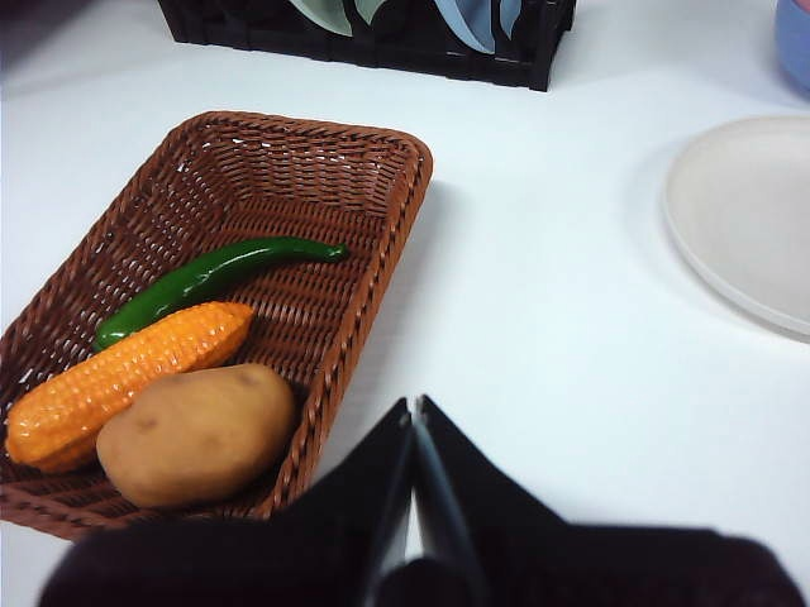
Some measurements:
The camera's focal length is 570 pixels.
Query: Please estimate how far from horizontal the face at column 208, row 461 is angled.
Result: 40°.
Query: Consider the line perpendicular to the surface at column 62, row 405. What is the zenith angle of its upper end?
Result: 13°.
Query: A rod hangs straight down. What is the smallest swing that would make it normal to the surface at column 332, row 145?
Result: 71°.
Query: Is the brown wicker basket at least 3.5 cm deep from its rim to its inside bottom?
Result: Yes.
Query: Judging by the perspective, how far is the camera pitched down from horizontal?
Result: 53°.
